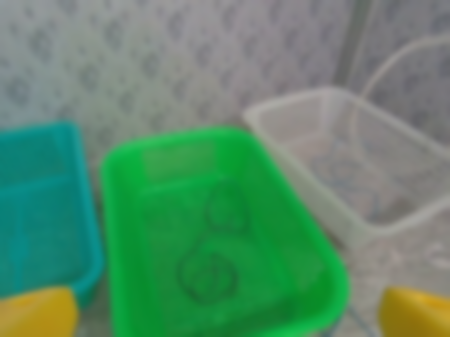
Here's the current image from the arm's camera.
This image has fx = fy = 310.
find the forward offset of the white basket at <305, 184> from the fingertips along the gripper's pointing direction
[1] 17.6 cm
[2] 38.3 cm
[2]
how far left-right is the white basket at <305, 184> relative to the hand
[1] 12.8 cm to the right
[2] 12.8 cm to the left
[1]
